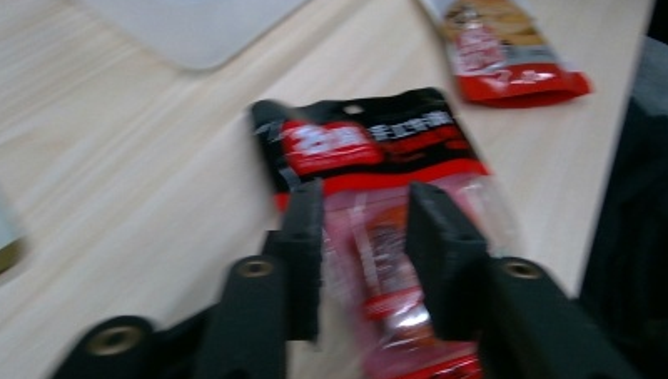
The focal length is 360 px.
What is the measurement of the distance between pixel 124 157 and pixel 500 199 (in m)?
0.189

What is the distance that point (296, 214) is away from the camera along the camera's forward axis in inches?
3.46

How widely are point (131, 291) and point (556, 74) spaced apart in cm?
25.3

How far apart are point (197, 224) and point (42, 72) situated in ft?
0.406

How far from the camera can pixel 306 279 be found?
77 millimetres

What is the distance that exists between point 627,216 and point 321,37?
0.792 ft

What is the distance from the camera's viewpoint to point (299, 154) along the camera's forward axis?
169 millimetres

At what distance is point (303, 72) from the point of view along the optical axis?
0.214m

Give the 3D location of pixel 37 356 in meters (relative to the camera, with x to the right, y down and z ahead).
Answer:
(-0.107, 0.060, 0.130)

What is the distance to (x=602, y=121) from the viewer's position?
229mm

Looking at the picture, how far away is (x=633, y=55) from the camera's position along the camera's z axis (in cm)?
26.6

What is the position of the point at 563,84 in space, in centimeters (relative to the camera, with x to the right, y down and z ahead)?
(13.8, -6.3, 21.7)

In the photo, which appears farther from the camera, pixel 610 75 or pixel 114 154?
pixel 610 75

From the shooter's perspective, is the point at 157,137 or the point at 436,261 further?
the point at 157,137

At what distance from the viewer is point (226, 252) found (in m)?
0.157

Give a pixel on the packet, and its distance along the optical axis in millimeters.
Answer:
(364, 139), 180 millimeters

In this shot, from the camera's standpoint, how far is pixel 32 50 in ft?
0.640

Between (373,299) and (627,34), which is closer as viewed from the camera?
(373,299)
